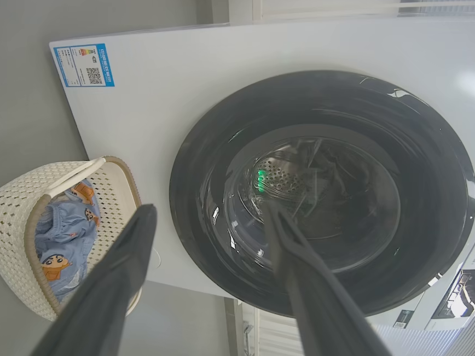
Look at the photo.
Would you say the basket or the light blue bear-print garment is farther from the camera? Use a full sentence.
Of the basket and the light blue bear-print garment, the more distant from the viewpoint is the light blue bear-print garment.

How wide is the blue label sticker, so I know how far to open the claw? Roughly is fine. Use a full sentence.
For the blue label sticker, the width is 0.06m.

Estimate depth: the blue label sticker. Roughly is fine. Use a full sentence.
Along the camera's viewing axis, the blue label sticker is 0.44m out.

